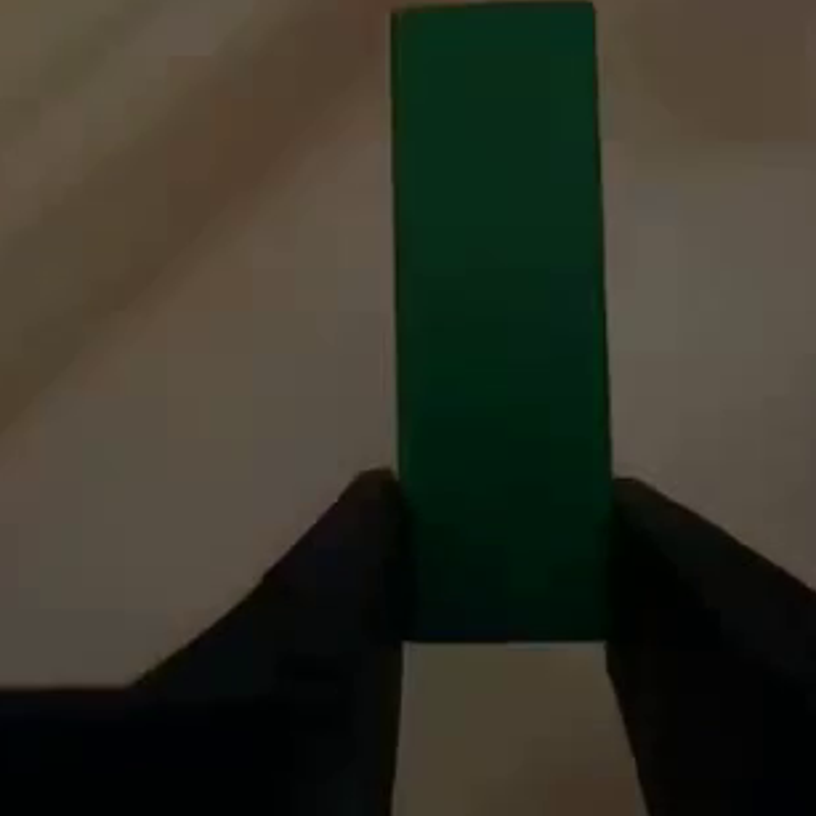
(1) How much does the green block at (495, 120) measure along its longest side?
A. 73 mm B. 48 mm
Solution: A
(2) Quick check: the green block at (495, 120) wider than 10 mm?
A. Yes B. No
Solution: A
